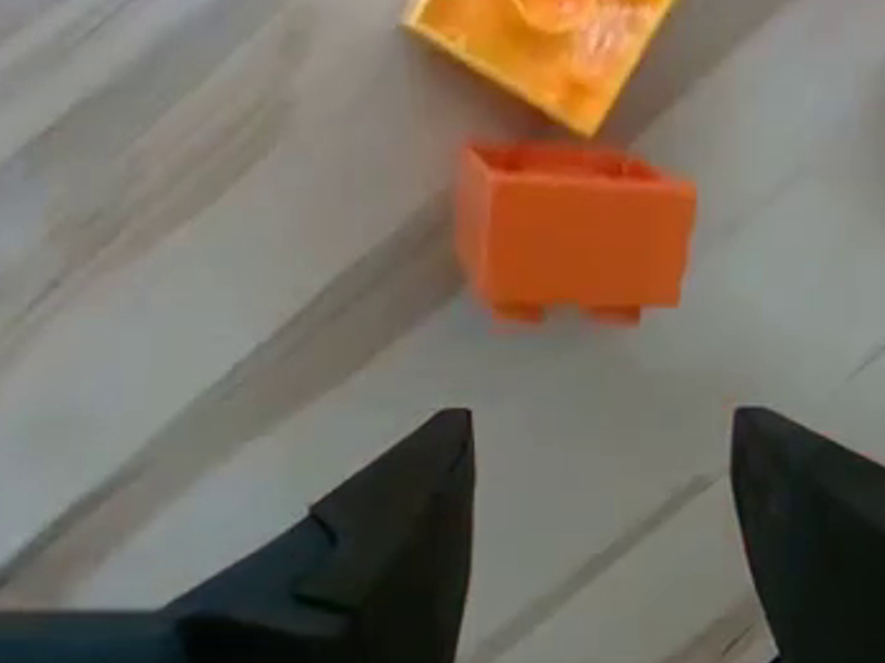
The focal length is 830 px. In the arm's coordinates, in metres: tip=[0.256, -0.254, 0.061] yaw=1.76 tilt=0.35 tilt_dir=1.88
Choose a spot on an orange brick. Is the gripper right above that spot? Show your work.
Orange brick: pixel (572, 230)
Spot straight below the gripper: (484, 326)
Error right in the image ≈ 0.003 m
Error up in the image ≈ 0.026 m
Image right, in the arm's axes = (cos(yaw), sin(yaw)) = (cos(1.76), sin(1.76)) = (-0.188, 0.982)
Image up, in the arm's axes = (-sin(yaw), cos(yaw)) = (-0.982, -0.188)
Move = error right * image right + error up * image up = 0.003 * (-0.188, 0.982) + 0.026 * (-0.982, -0.188) = (-0.026, -0.002) m
New position = tip + move = (0.256, -0.254) + (-0.026, -0.002) = (0.230, -0.256) m
Distance to move = sqrt((-0.026)^2 + (-0.002)^2) = 0.026 m
Lined up (within 0.02 m)? 0.026 >= 0.02, so no
